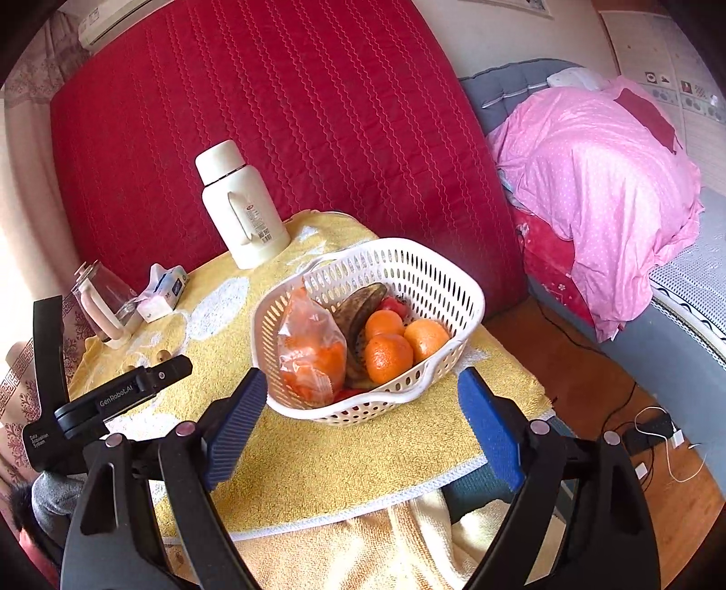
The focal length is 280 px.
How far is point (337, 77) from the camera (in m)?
0.762
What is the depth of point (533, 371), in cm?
84.9
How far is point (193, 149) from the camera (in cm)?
74.0
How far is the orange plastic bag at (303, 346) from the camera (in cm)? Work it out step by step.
Physical size ≈ 4.8 cm
Edge pixels: (278, 346), (346, 346)
Apparent size = 346 − 278 = 68 px
Distance from the camera = focal length × physical size ÷ apparent size = 280 × 4.8 ÷ 68 = 19.8 cm
